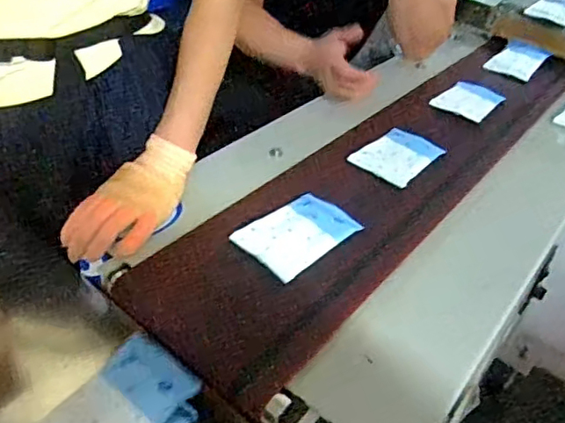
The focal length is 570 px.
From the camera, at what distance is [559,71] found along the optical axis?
3.461 ft

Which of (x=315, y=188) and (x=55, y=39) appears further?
(x=315, y=188)

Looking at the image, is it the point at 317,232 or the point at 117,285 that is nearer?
the point at 117,285

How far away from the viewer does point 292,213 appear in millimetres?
664

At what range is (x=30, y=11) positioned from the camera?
0.564 m

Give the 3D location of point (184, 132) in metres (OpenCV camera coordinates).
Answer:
(-0.119, -0.097, 0.687)

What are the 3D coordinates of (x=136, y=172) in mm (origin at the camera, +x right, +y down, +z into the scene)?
(-168, -47, 661)

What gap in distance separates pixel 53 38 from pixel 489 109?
0.680m

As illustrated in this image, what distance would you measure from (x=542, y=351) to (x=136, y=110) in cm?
128.8

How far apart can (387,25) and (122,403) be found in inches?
29.65

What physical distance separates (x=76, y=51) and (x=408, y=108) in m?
0.537

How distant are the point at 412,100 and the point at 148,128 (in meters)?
0.468

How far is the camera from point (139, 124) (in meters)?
0.668

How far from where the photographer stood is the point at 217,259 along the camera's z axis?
62.5 cm

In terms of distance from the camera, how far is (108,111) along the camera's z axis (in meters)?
0.647

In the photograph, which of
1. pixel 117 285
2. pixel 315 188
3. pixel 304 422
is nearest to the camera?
pixel 304 422

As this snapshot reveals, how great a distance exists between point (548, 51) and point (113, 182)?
2.875 ft

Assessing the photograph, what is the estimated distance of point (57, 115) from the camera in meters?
0.623

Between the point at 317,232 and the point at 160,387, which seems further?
the point at 317,232

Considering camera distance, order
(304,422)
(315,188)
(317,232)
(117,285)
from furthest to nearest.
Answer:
(315,188), (317,232), (117,285), (304,422)

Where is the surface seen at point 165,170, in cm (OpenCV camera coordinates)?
(-13.7, -5.0, 67.3)

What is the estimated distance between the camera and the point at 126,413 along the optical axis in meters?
0.506

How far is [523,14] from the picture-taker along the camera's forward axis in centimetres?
116.4
